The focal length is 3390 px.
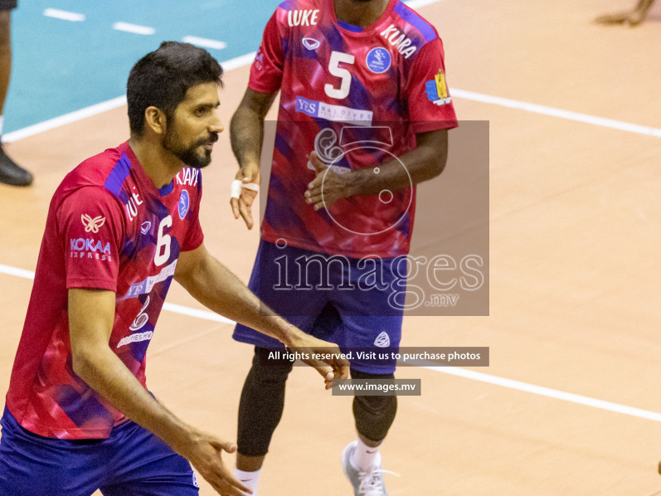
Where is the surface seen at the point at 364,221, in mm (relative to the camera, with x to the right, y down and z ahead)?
(126, -100, 12594)

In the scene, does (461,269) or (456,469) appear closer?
(456,469)

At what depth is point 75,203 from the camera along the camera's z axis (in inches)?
385

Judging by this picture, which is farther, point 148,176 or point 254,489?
point 254,489

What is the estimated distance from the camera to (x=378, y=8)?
12.5m

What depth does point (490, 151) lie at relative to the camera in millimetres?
20897

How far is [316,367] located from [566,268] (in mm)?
7147

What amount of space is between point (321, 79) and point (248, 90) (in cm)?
58

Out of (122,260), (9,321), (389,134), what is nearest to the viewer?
(122,260)

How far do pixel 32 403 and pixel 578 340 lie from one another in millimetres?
6742

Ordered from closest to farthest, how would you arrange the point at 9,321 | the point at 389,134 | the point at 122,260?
the point at 122,260
the point at 389,134
the point at 9,321

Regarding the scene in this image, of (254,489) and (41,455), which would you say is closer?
(41,455)

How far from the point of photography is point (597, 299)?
17.2 m

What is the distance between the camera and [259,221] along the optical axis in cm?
1835

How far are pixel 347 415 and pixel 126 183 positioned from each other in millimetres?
5412

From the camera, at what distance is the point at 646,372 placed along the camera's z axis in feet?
52.0

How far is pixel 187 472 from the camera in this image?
10.4 meters

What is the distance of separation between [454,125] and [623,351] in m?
3.81

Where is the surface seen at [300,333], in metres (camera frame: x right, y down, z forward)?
(-0.10, 0.28, 10.98)

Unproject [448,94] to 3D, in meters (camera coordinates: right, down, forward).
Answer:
(0.43, -0.56, 12.41)

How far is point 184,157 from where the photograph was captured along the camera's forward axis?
10.1 meters

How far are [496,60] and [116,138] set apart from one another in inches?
145

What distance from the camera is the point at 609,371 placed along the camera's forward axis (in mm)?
15874
